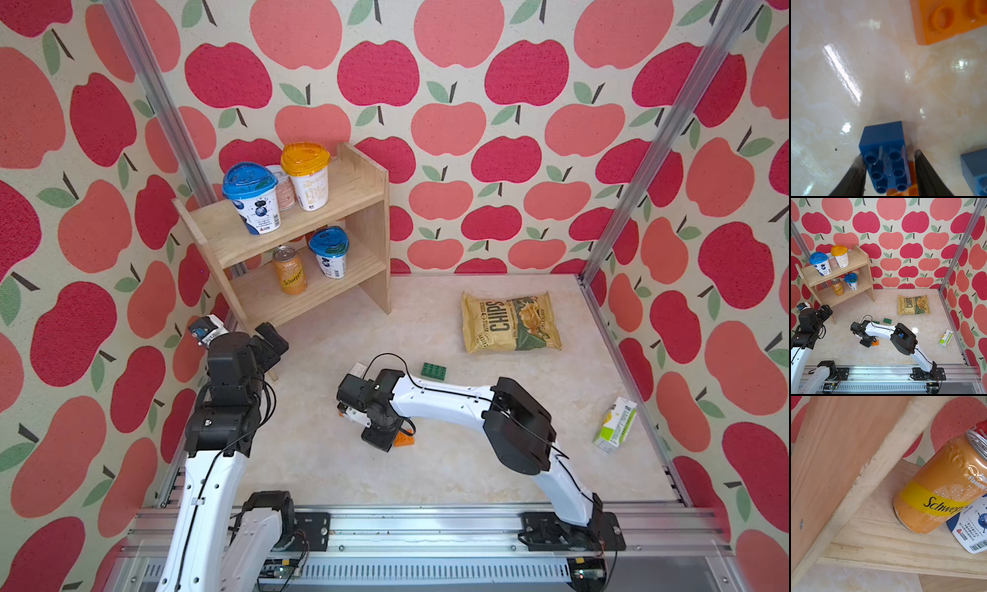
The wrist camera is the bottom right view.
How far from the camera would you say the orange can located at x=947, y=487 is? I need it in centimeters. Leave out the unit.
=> 23.1
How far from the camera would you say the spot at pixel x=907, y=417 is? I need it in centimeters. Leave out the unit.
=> 9.3
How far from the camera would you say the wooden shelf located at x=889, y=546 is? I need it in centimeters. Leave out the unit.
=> 23.8
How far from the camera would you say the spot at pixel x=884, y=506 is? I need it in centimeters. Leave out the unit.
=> 27.8
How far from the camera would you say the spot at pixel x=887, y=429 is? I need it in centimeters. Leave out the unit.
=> 9.8
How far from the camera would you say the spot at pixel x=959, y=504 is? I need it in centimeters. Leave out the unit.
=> 24.0
